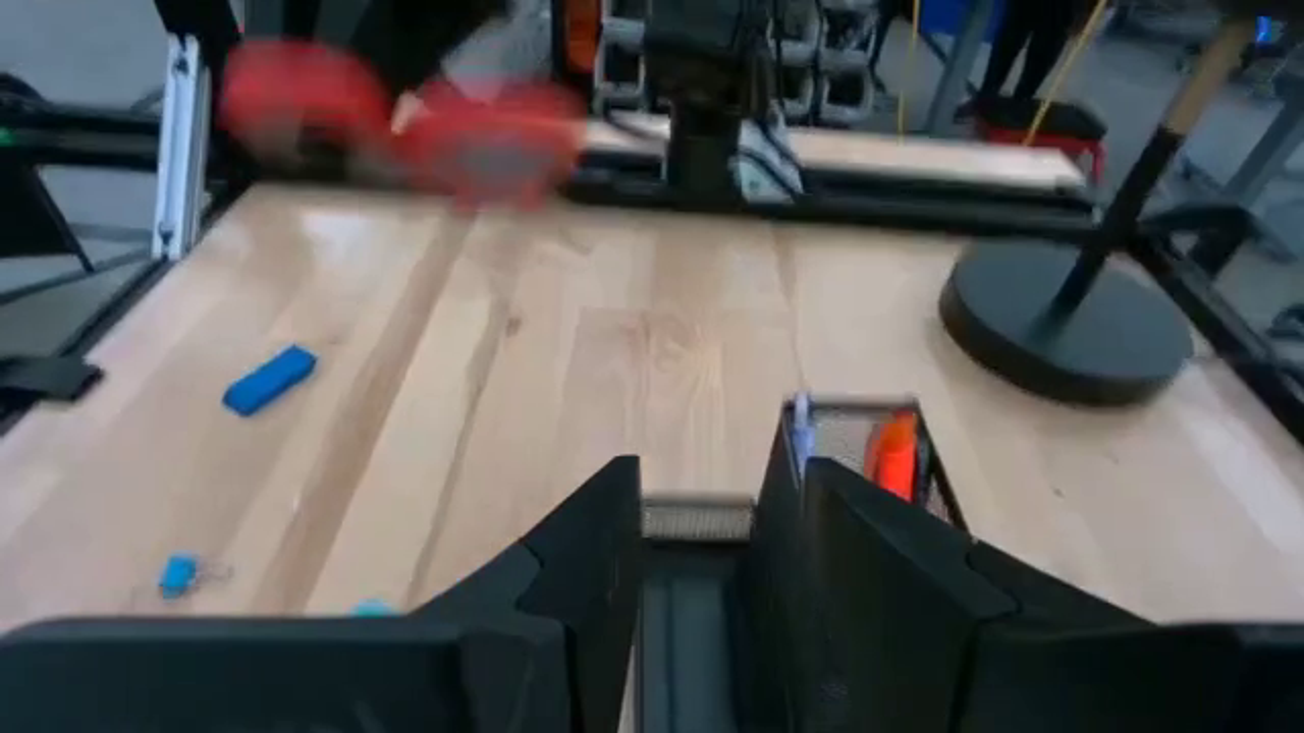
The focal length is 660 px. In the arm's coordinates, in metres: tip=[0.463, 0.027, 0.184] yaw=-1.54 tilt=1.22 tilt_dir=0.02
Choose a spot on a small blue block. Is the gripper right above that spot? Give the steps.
Small blue block: pixel (288, 369)
Spot straight below the gripper: below the image
Offset right in the image ≈ -0.210 m
Offset up in the image ≈ 0.207 m
Image right, in the arm's axes = (cos(yaw), sin(yaw)) = (cos(-1.54), sin(-1.54)) = (0.031, -1.000)
Image up, in the arm's axes = (-sin(yaw), cos(yaw)) = (1.000, 0.031)
Move = offset right * image right + offset up * image up = -0.210 * (0.031, -1.000) + 0.207 * (1.000, 0.031) = (0.200, 0.216) m
New position = tip + move = (0.463, 0.027) + (0.200, 0.216) = (0.663, 0.243) m
Distance to move = sqrt(0.200^2 + 0.216^2) = 0.294 m
Lined up (within 0.02 m)? 0.294 >= 0.02, so no
